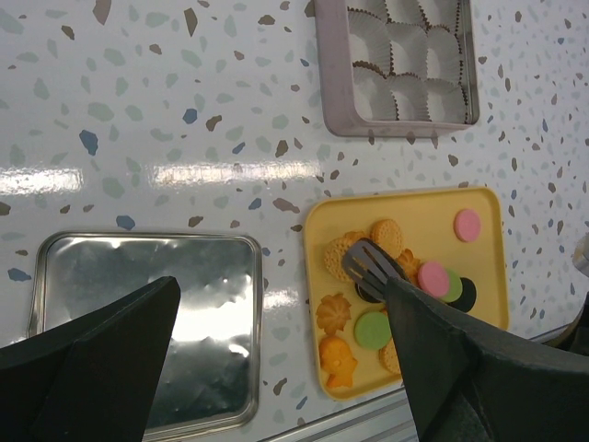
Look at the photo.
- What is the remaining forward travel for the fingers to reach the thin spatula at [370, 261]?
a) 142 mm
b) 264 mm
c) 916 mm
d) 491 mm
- a) 142 mm
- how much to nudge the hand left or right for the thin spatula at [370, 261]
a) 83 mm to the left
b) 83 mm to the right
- b) 83 mm to the right
